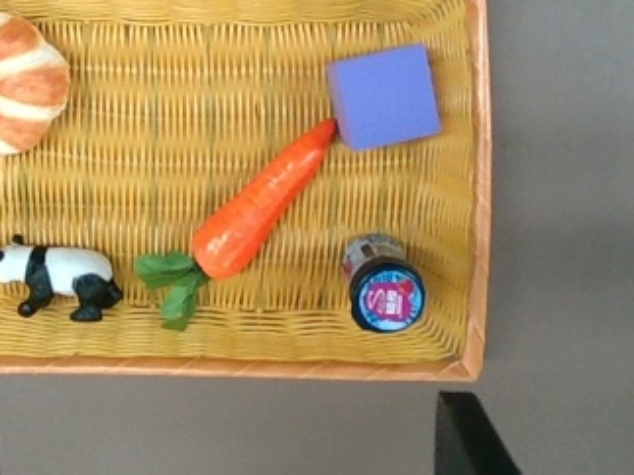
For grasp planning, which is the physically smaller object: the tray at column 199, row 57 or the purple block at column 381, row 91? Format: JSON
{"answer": "purple block"}
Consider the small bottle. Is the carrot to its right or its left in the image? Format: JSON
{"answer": "left"}
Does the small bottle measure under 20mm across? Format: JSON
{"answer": false}
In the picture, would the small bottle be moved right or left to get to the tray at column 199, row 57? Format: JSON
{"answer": "left"}
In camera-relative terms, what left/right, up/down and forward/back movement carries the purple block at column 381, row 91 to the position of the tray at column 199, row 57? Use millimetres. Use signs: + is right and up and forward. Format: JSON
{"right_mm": -125, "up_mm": 29, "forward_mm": 60}
